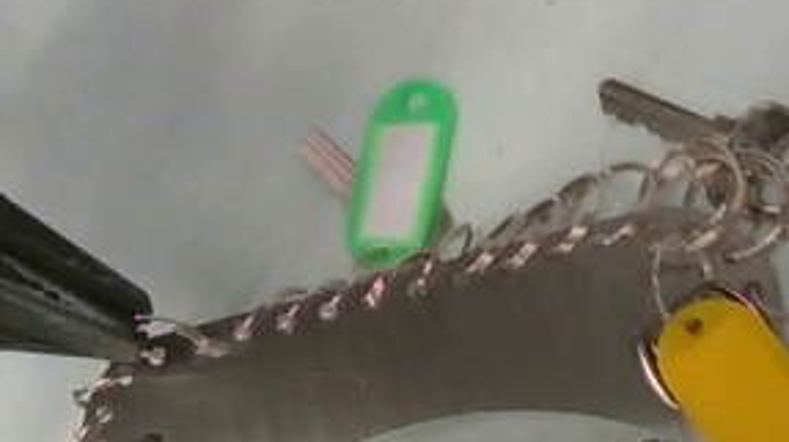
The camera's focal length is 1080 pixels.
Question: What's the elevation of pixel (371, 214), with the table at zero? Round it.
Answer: 0 cm.

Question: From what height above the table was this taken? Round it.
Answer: 22 cm.

